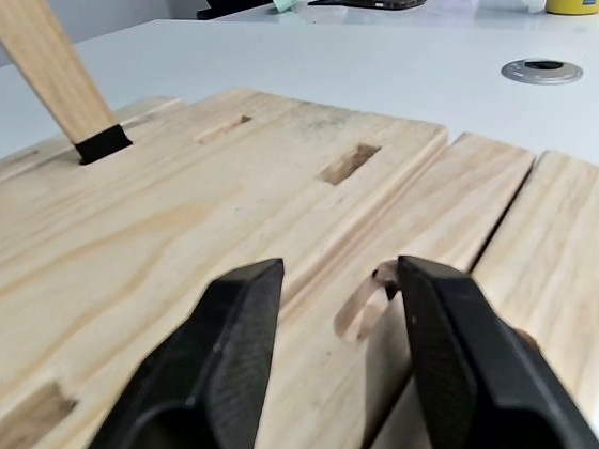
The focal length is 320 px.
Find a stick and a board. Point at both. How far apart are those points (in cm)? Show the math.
Stick: at (52, 58), depth: about 15.7 cm
Board: at (197, 198), depth: about 14.4 cm
Difference across the image: about 10.5 cm
Depth difference = 15.7 - 14.4 = 1.3 cm
Straight-line distance = sqrt(difference across the image^2 + depth difference^2) = sqrt(10.5^2 + 1.3^2) = 10.6 cm
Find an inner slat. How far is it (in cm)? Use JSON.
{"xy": [454, 186], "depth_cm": 13.8}
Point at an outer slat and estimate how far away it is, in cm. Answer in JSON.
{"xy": [570, 218], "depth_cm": 12.1}
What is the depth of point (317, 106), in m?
0.203
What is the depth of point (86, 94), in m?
0.172
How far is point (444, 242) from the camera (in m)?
0.116
